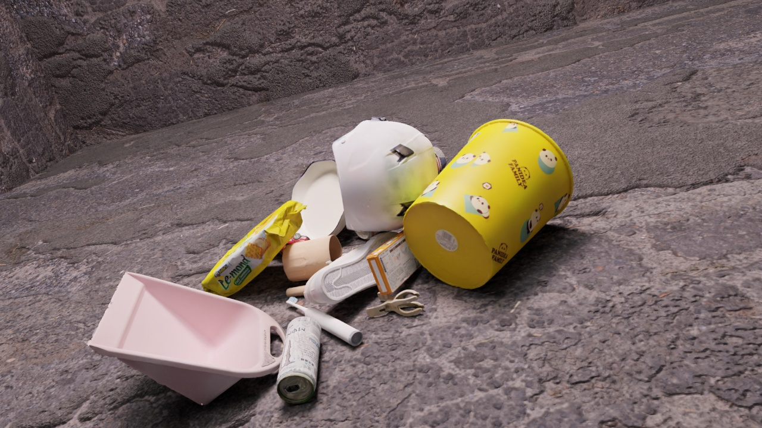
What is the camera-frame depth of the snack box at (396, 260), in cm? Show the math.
Edges: (381, 244), (402, 284)
True size across the view ≈ 8.3 cm
Apparent size = √((402 − 381)² + (284 − 244)²) = 45 px
Focal length ≈ 550 px
Depth = focal length × true size / apparent size = 550 × 8.3 / 45 = 101.4 cm
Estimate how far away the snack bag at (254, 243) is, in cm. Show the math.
Edges: (209, 292), (305, 205)
True size across the view ≈ 27.4 cm
Apparent size = √((305 − 209)² + (292 − 205)²) = 130 px
Depth = focal length × true size / apparent size = 550 × 27.4 / 130 = 115.9 cm
